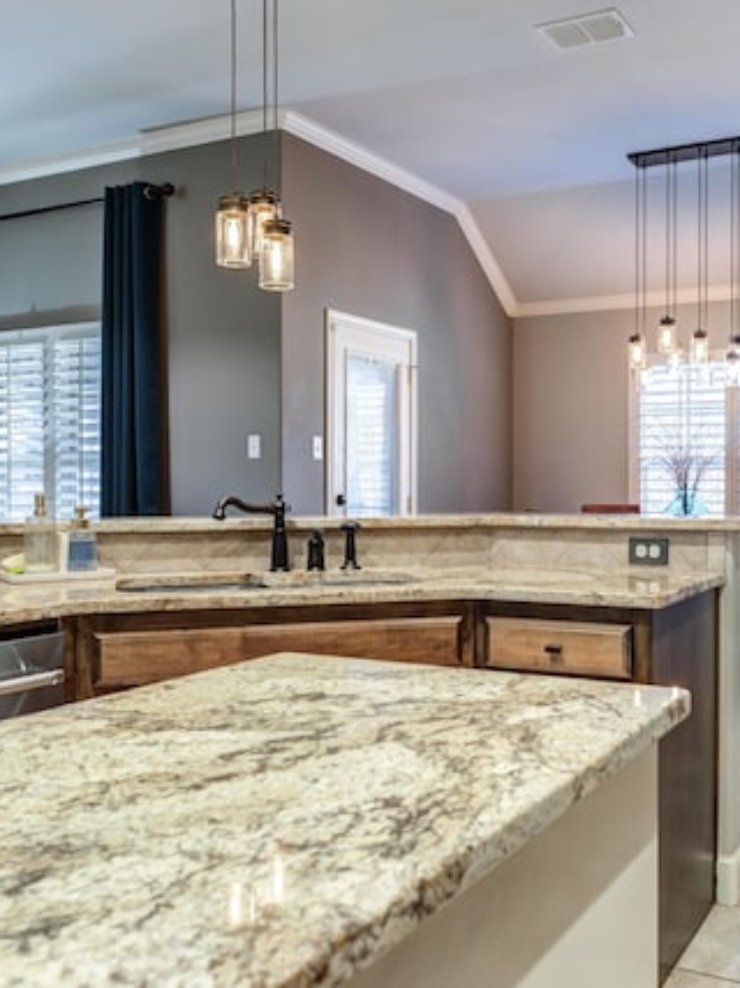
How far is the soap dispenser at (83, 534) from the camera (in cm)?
269.1
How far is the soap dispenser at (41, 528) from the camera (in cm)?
267.0
